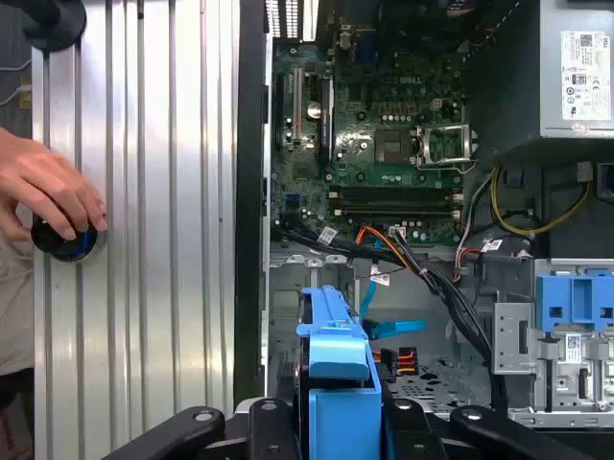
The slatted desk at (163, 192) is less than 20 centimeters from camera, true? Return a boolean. False
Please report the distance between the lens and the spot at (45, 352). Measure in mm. Around 470 millimeters.
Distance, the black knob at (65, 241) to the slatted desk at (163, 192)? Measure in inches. Around 4.8 inches.
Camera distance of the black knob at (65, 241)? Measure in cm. Around 42.6 centimeters.
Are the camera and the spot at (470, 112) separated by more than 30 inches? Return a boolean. False
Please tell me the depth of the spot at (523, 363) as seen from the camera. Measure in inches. Around 12.5 inches.
